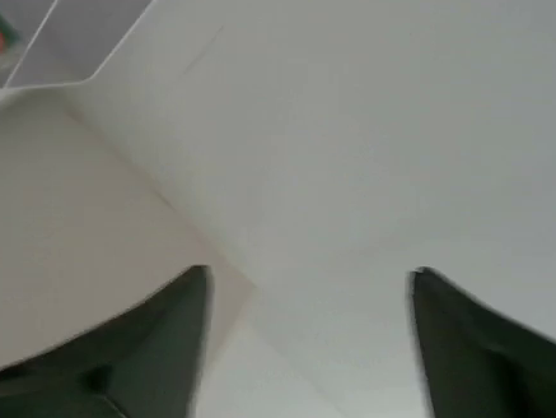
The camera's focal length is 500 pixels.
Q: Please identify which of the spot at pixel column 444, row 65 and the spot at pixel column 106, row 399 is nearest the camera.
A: spot at pixel column 106, row 399
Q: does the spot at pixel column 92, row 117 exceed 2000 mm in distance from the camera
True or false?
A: false
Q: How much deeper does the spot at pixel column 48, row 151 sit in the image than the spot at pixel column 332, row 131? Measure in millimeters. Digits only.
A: 168
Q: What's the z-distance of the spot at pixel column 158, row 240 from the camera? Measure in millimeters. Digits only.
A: 949
